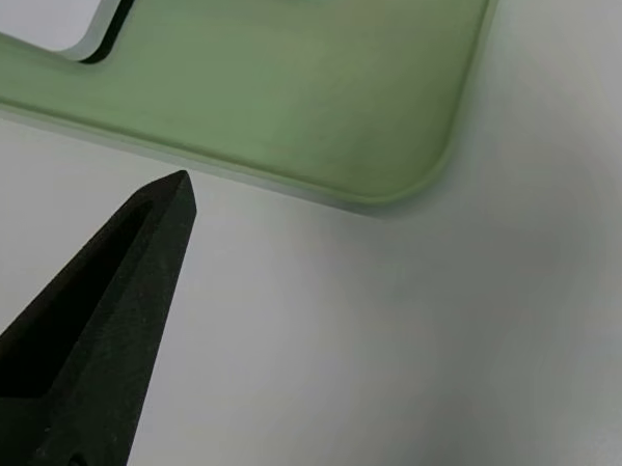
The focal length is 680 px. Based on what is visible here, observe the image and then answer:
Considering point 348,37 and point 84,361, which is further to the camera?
point 348,37

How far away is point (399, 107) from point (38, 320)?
0.718ft

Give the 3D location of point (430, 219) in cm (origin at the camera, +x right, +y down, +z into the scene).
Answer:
(5.1, -0.6, 28.0)

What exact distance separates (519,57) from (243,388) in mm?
185

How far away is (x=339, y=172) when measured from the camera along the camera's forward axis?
0.975ft

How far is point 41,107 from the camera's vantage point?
1.195 ft

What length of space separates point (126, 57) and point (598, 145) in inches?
9.15

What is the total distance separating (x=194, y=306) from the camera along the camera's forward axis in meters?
0.314

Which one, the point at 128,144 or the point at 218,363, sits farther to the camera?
the point at 128,144

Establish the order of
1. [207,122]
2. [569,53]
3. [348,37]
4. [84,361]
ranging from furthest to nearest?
[207,122] → [348,37] → [569,53] → [84,361]

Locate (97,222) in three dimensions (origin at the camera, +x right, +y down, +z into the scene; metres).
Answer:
(-0.103, -0.005, 0.342)

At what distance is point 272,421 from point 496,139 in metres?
0.152

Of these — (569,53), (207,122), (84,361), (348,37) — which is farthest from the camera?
(207,122)

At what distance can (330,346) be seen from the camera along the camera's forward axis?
28.7 cm

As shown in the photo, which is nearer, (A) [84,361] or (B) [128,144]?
(A) [84,361]

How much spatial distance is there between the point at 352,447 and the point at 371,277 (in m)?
0.070

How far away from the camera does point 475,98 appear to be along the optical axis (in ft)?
0.922

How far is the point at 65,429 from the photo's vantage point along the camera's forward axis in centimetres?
8.5

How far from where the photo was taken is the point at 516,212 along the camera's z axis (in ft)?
0.874

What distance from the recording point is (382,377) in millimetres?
277

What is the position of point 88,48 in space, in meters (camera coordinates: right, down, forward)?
(-0.106, -0.090, 0.338)

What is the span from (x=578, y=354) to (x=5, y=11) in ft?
1.010

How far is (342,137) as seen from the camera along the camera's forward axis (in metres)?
0.299
